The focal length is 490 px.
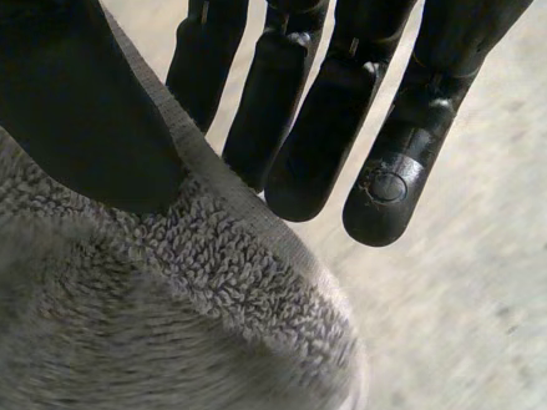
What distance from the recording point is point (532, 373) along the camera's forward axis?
0.594 metres

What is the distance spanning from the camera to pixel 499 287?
62.1 cm

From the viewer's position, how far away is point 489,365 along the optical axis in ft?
1.937

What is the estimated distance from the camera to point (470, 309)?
60.8 cm
